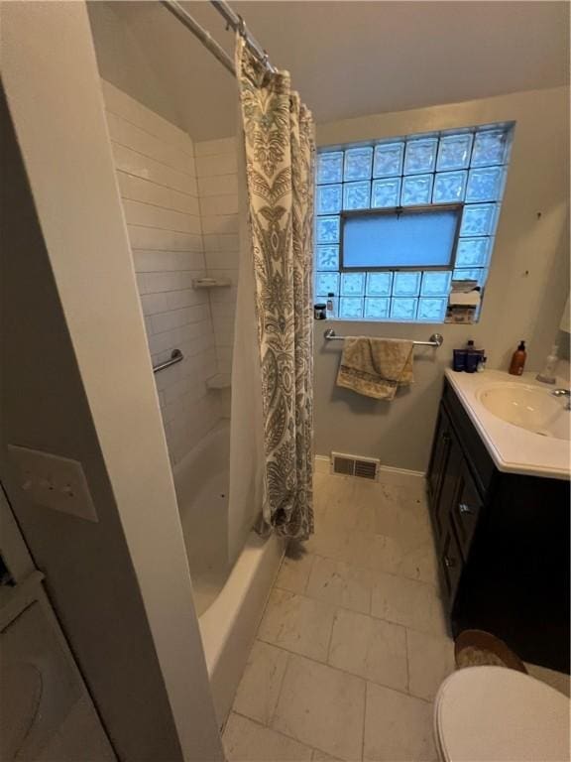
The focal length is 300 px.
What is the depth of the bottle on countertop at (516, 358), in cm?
158.9
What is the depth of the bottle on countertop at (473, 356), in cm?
164.8
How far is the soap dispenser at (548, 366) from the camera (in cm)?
150.4
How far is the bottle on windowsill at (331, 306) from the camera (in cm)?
192.0
